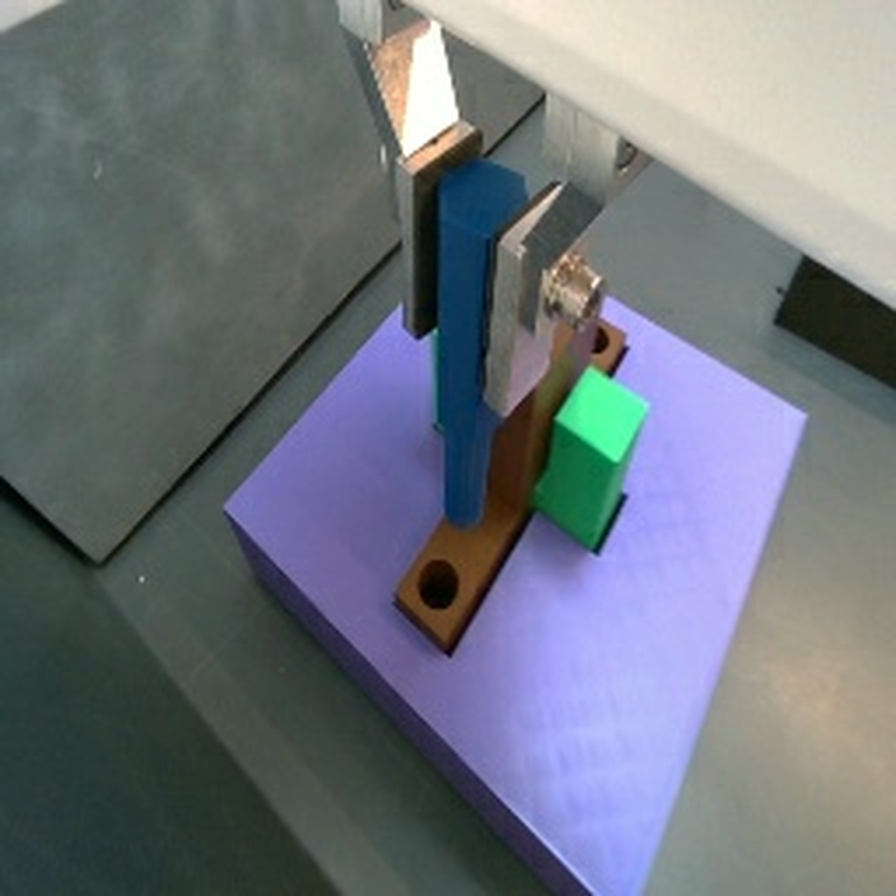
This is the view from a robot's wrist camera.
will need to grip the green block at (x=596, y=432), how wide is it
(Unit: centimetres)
3.3 centimetres wide.
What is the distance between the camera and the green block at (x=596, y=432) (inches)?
9.2 inches from the camera.
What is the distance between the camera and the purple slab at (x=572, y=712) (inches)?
Looks like 9.2 inches.
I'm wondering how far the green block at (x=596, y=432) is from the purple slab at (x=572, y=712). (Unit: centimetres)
Around 9.1 centimetres.
